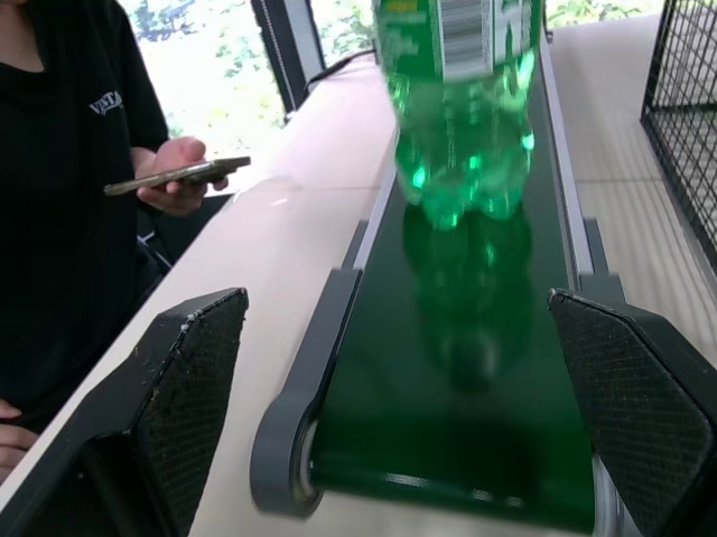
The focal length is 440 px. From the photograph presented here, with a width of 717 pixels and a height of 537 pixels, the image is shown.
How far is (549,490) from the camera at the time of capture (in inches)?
4.40

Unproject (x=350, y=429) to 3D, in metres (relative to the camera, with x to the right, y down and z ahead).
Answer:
(-0.002, 0.049, 0.138)

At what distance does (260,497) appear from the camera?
0.127 meters

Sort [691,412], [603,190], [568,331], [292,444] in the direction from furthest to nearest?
[603,190] > [292,444] > [568,331] > [691,412]

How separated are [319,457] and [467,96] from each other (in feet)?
0.469

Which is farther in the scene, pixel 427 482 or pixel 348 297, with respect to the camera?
pixel 348 297

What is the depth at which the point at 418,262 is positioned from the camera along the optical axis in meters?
0.191

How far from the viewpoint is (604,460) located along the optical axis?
8.0 cm

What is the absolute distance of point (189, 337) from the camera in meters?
0.071

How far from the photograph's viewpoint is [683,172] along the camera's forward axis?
306mm

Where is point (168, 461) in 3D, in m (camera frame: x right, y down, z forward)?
(-0.027, 0.027, 0.063)

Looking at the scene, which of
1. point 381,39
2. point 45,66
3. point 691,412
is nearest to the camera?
point 691,412

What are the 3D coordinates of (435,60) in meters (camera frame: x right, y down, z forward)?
(0.029, -0.080, 0.167)

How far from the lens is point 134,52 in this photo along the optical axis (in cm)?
67.3

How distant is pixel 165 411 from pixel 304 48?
3.389 ft

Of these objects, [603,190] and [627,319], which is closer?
[627,319]

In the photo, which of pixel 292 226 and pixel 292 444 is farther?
pixel 292 226

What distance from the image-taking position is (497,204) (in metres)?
0.204

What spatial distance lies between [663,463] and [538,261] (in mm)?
123

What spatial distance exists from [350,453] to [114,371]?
85 millimetres

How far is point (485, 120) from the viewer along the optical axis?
7.14 inches

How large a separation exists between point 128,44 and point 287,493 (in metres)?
0.751

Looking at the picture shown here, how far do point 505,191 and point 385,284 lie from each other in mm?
71
